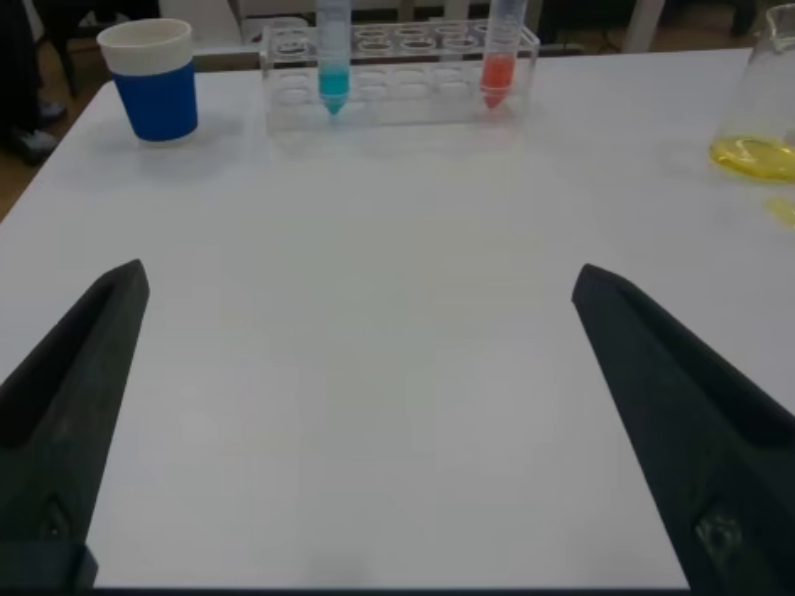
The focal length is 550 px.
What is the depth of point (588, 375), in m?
0.284
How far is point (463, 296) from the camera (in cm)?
33.2
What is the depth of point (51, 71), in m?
2.789
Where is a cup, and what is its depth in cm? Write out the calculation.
Position in the image: (156, 73)
Opposite edges: (116, 85), (192, 80)
Span in the image = √((192 - 116)² + (85 - 80)²) = 76 px
Real span ≈ 6.2 cm
Distance = focal length × real span / span in the image = 550 × 6.2 / 76 = 44.9 cm
